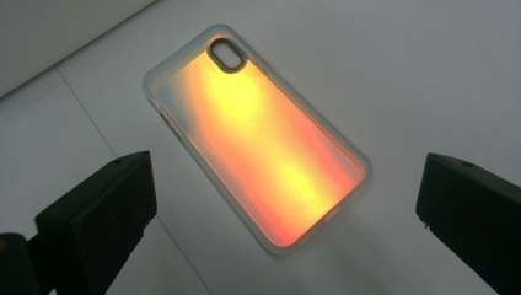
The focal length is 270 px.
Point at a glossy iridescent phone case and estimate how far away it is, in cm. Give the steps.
Position in the image: (280, 162)
Edges: (207, 174), (296, 93)
Apparent span = √((296 − 207)² + (174 − 93)²) = 120 px
Actual span ≈ 7.7 cm
Distance = focal length × actual span / apparent span = 270 × 7.7 / 120 = 17.3 cm
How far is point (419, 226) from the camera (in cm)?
14.2
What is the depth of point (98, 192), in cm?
6.6
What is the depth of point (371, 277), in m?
0.136
